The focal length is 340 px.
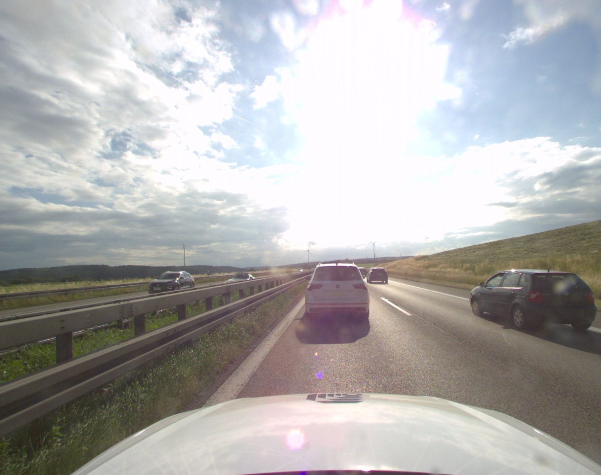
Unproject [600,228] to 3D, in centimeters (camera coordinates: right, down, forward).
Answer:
(6336, -196, 6690)

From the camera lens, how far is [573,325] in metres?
6.69

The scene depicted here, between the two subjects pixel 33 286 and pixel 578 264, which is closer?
pixel 33 286

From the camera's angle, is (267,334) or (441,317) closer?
(267,334)

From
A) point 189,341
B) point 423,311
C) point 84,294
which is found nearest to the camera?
point 189,341

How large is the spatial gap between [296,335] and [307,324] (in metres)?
1.28

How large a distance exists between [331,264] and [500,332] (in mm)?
4478

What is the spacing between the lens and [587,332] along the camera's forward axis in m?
7.03

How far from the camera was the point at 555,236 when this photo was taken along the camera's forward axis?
7406 cm

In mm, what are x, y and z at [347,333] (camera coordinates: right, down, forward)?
(1143, 2251, 7847)

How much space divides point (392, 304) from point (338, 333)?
612 centimetres

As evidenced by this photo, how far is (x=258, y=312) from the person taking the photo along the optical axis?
922 cm

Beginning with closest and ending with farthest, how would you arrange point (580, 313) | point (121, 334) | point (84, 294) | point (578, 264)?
1. point (121, 334)
2. point (580, 313)
3. point (84, 294)
4. point (578, 264)

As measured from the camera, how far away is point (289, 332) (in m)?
7.90

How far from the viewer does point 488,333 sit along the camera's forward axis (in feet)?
23.1

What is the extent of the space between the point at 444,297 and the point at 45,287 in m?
22.3

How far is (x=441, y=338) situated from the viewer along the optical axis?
6.70 m

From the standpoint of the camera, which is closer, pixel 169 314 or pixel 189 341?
pixel 189 341

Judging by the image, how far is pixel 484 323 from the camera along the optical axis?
8471 mm

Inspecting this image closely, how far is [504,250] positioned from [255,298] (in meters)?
75.3

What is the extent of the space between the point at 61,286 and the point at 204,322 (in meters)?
22.3

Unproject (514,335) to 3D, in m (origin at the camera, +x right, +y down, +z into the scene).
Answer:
(4.61, 2.07, 6.80)

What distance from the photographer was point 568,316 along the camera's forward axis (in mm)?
6600
